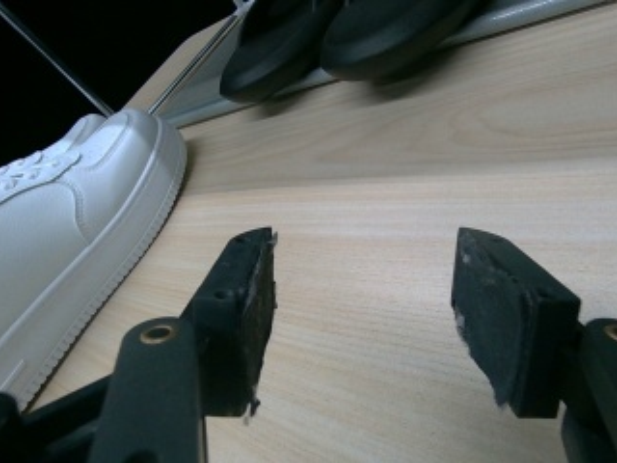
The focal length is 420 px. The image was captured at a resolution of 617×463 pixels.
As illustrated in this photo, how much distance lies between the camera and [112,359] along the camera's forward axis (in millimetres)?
231

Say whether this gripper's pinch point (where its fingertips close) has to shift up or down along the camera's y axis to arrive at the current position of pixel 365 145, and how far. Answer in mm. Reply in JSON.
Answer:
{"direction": "up", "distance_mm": 54}

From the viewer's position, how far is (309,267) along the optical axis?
0.188m

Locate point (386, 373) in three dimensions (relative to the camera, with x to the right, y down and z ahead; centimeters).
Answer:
(2.6, 4.6, 13.5)

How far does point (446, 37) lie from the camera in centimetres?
21.2

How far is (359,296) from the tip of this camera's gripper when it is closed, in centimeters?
5.3

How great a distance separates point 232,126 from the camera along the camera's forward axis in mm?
345

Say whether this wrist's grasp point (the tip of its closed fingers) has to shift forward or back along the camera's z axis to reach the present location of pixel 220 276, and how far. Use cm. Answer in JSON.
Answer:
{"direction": "back", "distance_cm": 3.1}

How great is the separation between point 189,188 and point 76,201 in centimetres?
7.6

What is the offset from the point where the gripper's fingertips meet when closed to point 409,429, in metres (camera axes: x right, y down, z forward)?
(0.016, 0.049, 0.009)

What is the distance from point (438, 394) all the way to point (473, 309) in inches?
1.77

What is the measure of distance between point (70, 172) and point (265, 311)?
24.2 centimetres

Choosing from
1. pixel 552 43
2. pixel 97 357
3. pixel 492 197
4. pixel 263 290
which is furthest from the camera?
pixel 97 357

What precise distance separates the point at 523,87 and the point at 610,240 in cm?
9.1

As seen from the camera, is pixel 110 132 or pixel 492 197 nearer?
pixel 492 197

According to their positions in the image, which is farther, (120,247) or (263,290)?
(120,247)

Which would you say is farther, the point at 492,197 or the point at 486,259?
the point at 492,197

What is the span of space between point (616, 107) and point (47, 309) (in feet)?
0.982

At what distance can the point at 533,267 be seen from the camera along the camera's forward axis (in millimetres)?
77

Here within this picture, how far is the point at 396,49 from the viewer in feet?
0.662

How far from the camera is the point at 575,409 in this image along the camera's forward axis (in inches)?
2.61

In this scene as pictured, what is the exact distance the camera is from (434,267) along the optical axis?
15.0 cm

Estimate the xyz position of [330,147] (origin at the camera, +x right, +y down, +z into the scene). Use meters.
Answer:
(0.013, -0.048, 0.240)

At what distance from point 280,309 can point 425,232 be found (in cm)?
6.9

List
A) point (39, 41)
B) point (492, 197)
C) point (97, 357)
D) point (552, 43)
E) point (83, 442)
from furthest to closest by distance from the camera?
point (39, 41) → point (97, 357) → point (552, 43) → point (492, 197) → point (83, 442)

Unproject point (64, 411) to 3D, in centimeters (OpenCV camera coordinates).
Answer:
(-3.7, 2.7, 6.4)

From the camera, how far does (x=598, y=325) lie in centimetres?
6.6
